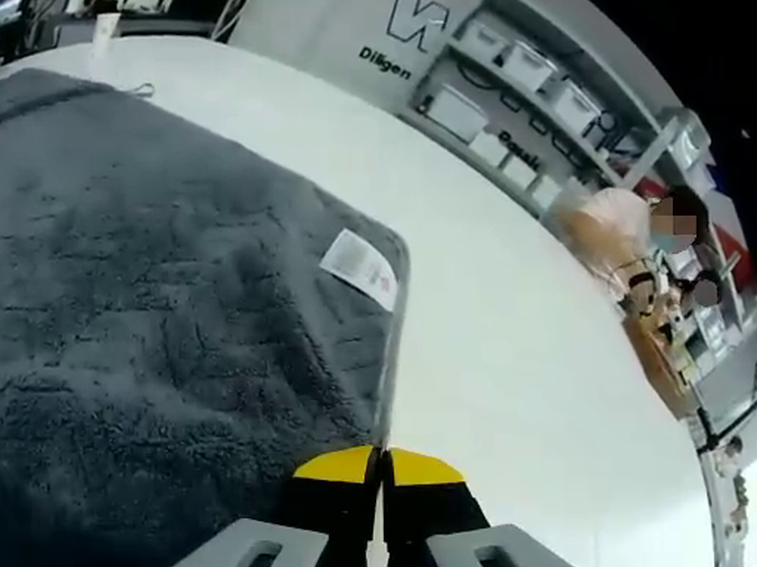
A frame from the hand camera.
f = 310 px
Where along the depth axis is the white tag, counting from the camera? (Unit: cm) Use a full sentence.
In this image, the depth of the white tag is roughly 18.7 cm.
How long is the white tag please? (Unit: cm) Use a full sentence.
The span of the white tag along its longest direction is 4.8 cm.
